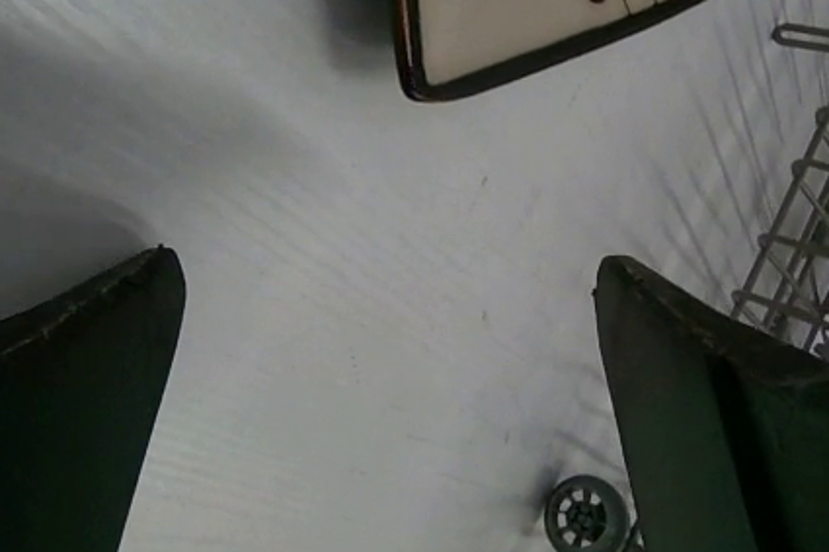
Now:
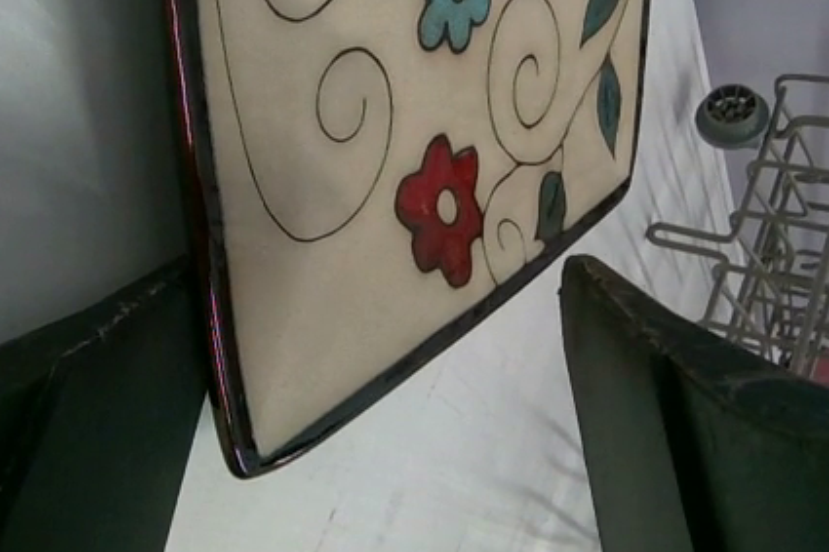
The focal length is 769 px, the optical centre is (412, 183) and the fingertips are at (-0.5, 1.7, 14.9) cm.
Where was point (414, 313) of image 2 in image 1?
[556, 11]
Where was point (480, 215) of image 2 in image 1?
out of view
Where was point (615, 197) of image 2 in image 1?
out of view
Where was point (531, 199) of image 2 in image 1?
out of view
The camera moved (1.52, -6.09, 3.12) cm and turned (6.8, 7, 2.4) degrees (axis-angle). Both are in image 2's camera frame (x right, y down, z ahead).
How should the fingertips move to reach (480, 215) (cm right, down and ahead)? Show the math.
Same point in image 1: out of view, so can't triangulate
Depth by eye ≈ 20.6 cm
Right of the camera = (x − centre x) × depth ÷ focal length = (480 − 412) × 20.6 ÷ 769 = 1.8 cm
Down from the camera = (y − centre y) × depth ÷ focal length = (215 − 183) × 20.6 ÷ 769 = 0.9 cm
From the fingertips = (right, down, depth) − fingertips = (1.8, 0.9, 20.6) − (-0.5, 1.7, 14.9) = (2.3, -0.8, 5.7) cm
If I closed now, would that point be between the fingertips? no
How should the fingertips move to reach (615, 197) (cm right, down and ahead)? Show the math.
Same point in image 1: out of view, so can't triangulate
Depth by eye ≈ 28.3 cm
Right of the camera = (x − centre x) × depth ÷ focal length = (615 − 412) × 28.3 ÷ 769 = 7.5 cm
Down from the camera = (y − centre y) × depth ÷ focal length = (197 − 183) × 28.3 ÷ 769 = 0.5 cm
From the fingertips = (right, down, depth) − fingertips = (7.5, 0.5, 28.3) − (-0.5, 1.7, 14.9) = (8.0, -1.2, 13.4) cm
If I closed now, would that point be between the fingertips? no
